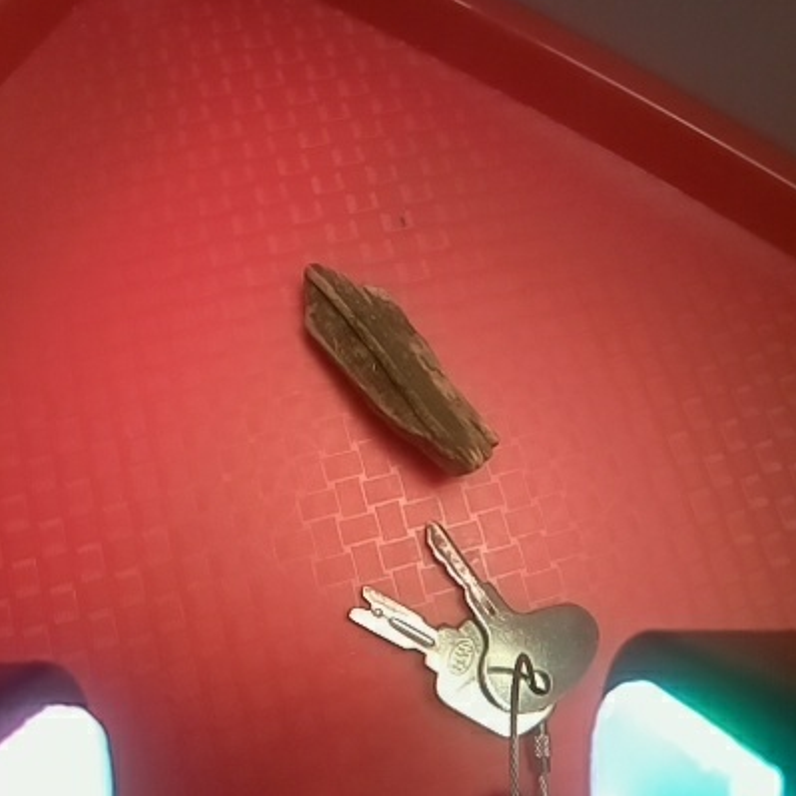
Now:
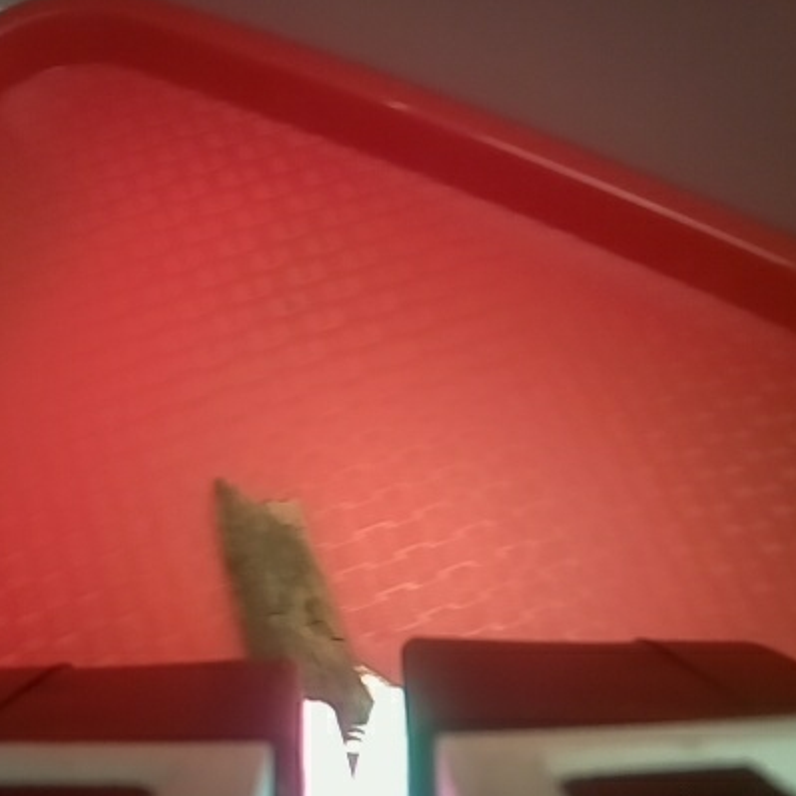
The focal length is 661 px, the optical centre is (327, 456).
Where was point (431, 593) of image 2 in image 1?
[536, 525]
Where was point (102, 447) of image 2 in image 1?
[217, 347]
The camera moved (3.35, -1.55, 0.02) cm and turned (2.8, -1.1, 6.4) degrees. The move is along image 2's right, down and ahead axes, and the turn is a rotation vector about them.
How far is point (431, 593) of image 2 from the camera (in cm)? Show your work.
In image 1: (536, 525)
Lens distortion: small
Without the rotation = (536, 525) rotated by (-2.8, 1.1, -6.4) degrees = (560, 534)
Disparity in x = 560 - 431 = 129 px
Pixels from centre = 560 - 327 = 233 px
Depth = (focal length × move right - pixels from centre × move ahead) / disparity = (661 × 3.35 - 233 × 0.02) / 129 = (2214.35 - 4.66) / 129 = 2209.69 / 129 = 17.1 cm
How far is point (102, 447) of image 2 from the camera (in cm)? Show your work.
In image 1: (217, 347)
Lens distortion: small
Without the rotation = (217, 347) rotated by (-2.8, 1.1, -6.4) degrees = (221, 392)
Disparity in x = 221 - 102 = 119 px
Pixels from centre = 221 - 327 = -106 px
Depth = (focal length × move right - pixels from centre × move ahead) / disparity = (661 × 3.35 - (-106) × 0.02) / 119 = (2214.35 - (-2.12)) / 119 = 2216.47 / 119 = 18.6 cm
